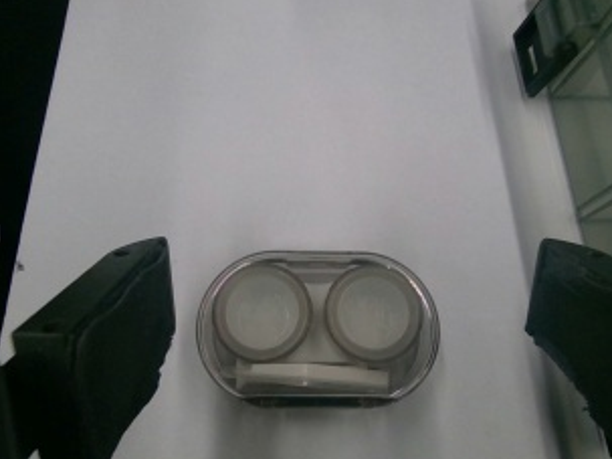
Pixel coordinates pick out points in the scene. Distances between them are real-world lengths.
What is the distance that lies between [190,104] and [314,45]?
5.2 centimetres

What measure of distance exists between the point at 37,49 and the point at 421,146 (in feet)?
0.75

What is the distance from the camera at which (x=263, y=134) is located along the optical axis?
0.15 meters

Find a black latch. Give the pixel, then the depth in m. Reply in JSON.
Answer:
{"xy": [544, 39], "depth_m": 0.143}

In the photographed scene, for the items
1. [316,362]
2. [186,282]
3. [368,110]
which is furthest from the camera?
[368,110]

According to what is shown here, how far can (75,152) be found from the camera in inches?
5.94

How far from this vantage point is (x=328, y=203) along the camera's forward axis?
5.76 inches

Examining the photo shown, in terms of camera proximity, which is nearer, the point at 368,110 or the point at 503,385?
the point at 503,385

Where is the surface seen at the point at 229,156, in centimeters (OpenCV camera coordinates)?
(-2.6, -2.5, 15.1)

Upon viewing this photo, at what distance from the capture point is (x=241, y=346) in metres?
0.11

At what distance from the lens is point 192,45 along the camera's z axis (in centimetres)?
16.7

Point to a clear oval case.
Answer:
(320, 326)

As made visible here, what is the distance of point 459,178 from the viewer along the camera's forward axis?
15.0cm

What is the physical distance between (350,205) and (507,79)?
0.08 meters

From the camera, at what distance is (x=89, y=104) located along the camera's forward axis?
157 millimetres

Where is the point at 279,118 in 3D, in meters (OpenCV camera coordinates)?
(-0.009, -0.040, 0.157)

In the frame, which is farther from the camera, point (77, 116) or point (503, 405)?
point (77, 116)

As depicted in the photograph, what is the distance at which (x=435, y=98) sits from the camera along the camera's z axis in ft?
0.53

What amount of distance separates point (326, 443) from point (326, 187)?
7.9cm
